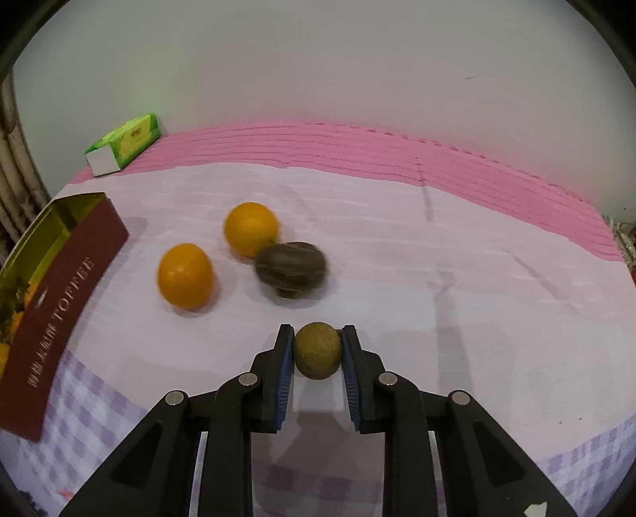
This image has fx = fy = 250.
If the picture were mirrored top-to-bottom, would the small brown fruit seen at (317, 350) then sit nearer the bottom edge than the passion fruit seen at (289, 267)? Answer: no
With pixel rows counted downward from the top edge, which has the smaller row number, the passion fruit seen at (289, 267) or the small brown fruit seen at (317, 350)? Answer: the passion fruit
